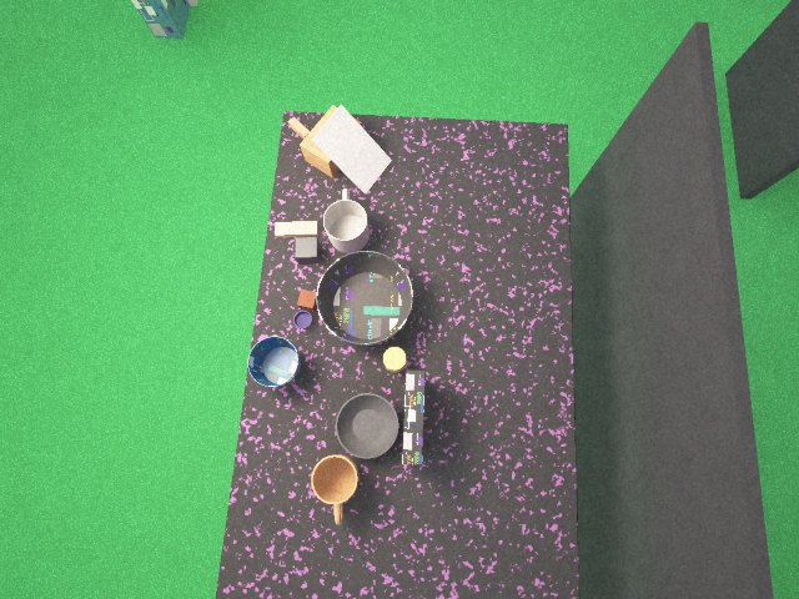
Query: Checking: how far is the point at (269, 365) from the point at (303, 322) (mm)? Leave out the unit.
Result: 101
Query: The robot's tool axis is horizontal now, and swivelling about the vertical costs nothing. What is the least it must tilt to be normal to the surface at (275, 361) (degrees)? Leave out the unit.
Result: 90
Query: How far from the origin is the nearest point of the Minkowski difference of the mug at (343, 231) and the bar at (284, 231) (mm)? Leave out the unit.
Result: 23
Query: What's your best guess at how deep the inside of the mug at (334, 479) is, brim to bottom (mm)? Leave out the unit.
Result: 63
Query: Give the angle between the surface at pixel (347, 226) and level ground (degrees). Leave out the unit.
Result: 0
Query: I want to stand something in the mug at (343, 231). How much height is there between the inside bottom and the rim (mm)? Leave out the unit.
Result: 65
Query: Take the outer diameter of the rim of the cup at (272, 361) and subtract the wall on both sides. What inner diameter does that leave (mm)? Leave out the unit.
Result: 86
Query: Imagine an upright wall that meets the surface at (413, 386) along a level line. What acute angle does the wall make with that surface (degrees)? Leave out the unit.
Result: 90
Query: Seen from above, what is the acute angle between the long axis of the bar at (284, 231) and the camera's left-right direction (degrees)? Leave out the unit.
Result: 1
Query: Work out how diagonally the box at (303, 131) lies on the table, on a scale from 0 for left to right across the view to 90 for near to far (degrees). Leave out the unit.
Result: 44
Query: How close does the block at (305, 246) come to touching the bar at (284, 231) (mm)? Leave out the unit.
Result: 18
